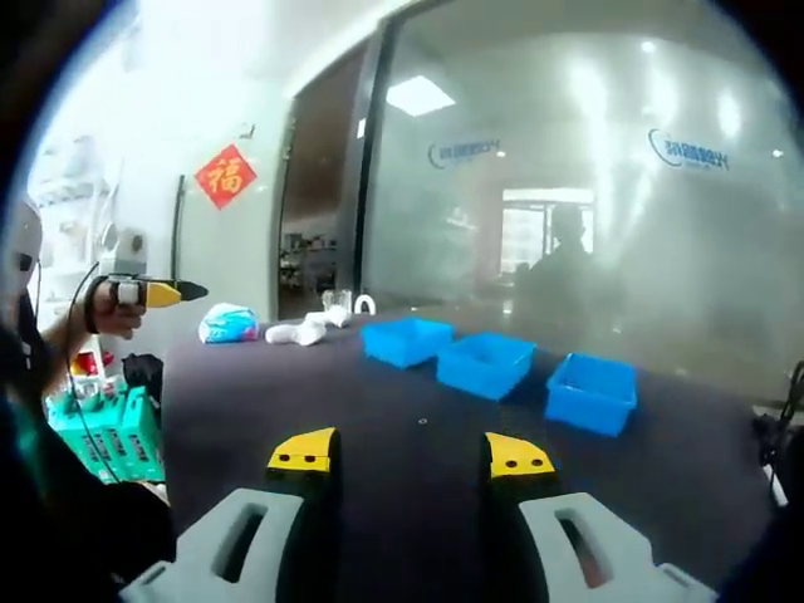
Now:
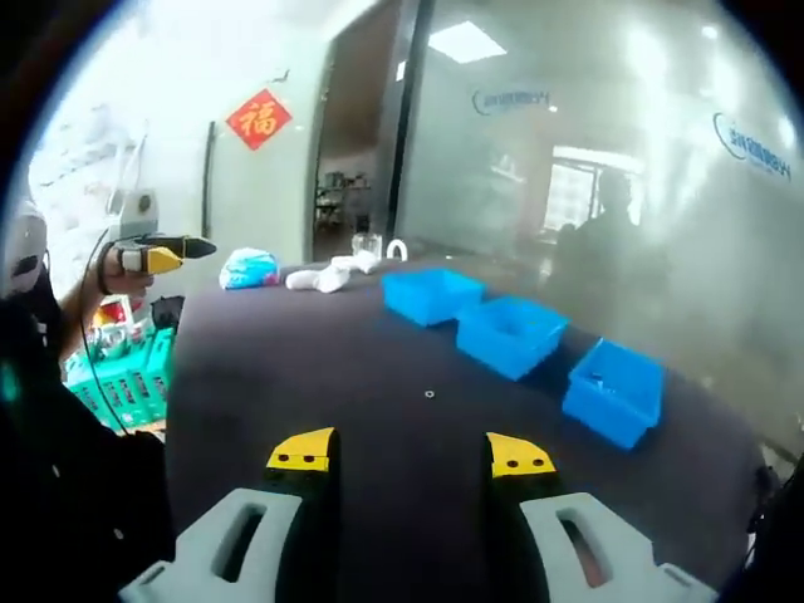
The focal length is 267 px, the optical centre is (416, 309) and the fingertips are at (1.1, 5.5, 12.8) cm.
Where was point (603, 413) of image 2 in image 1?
[585, 411]
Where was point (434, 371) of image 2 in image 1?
[420, 403]
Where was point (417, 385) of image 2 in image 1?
[407, 415]
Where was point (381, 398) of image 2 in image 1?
[377, 429]
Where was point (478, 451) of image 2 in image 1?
[476, 454]
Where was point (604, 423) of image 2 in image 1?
[587, 419]
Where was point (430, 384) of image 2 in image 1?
[421, 414]
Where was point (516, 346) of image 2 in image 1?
[493, 370]
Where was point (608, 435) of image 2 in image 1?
[593, 428]
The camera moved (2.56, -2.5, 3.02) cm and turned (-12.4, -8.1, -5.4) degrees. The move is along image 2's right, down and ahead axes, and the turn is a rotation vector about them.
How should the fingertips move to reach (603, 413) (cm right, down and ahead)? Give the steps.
In image 1: (585, 411)
Lens distortion: large, but it mostly cancels out here
Without the rotation = (585, 411) rotated by (12.4, 8.1, 5.4) degrees = (621, 373)
Parallax in y = 373 - 413 = -40 px
Pixels from centre = 373 - 309 = 64 px
Depth = (focal length * move down - pixels from centre * move ahead) / parallax = (267 * (-2.5) - 64 * 3.02) / (-40) = (-667.5 - 193.28) / (-40) = -860.78 / (-40) = 21.5 cm
Right of the camera ≈ 19.8 cm
Down from the camera ≈ 11.0 cm
Offset = (right, down, depth) - fingertips = (19.8, 11.0, 21.5) - (1.1, 5.5, 12.8) = (18.7, 5.5, 8.7) cm
Between the fingers? no
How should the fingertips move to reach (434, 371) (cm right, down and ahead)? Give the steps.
In image 1: (420, 403)
Lens distortion: too large to triangulate
Estimated depth ≈ 31.8 cm
Right of the camera = (x - centre x) * depth / focal length = (434 - 416) * 31.8 / 267 = 2.1 cm
Down from the camera = (y - centre y) * depth / focal length = (371 - 309) * 31.8 / 267 = 7.4 cm
Offset = (right, down, depth) - fingertips = (2.1, 7.4, 31.8) - (1.1, 5.5, 12.8) = (1.0, 1.9, 19.0) cm
Between the fingers? no
